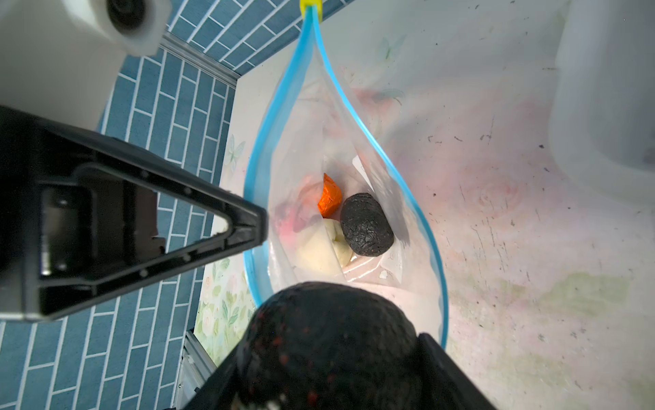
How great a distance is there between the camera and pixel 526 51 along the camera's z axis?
21.8 centimetres

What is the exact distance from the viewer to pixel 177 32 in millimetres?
578

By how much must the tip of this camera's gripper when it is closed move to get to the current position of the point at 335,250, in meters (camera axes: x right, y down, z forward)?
(0.004, -0.007, 0.199)

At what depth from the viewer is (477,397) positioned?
6.3 centimetres

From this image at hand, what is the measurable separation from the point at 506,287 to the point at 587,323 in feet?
0.169

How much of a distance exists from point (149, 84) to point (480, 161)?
75.3 centimetres

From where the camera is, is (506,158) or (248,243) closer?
(248,243)

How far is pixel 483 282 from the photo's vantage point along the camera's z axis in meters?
0.216

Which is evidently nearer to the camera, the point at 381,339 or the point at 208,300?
the point at 381,339

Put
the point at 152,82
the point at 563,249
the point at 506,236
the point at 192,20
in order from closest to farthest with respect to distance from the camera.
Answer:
the point at 563,249 < the point at 506,236 < the point at 192,20 < the point at 152,82

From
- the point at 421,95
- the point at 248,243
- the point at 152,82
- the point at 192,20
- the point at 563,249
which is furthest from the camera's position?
the point at 152,82

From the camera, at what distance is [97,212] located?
8.5cm

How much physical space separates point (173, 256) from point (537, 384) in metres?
0.268

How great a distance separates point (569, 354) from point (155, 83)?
0.864 m

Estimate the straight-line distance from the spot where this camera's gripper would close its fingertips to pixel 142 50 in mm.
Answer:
149

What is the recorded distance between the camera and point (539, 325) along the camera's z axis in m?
0.186

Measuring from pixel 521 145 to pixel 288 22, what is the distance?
1.666 ft

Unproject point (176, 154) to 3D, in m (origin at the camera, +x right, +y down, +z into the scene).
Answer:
(-0.431, -0.153, 0.635)

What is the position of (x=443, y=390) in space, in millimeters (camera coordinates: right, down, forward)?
(33, 49, 69)

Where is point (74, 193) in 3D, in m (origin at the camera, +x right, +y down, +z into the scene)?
(-0.089, -0.007, 0.079)

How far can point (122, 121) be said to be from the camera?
1.807ft

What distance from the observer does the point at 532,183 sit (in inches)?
7.94

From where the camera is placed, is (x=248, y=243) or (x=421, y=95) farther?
(x=421, y=95)

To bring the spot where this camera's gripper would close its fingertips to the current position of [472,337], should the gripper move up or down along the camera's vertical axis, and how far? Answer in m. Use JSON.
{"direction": "down", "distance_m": 0.056}

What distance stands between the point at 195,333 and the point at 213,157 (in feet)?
1.560

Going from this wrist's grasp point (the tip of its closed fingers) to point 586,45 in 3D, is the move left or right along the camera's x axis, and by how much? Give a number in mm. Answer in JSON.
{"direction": "right", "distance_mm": 125}

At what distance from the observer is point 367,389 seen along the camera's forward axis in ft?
0.214
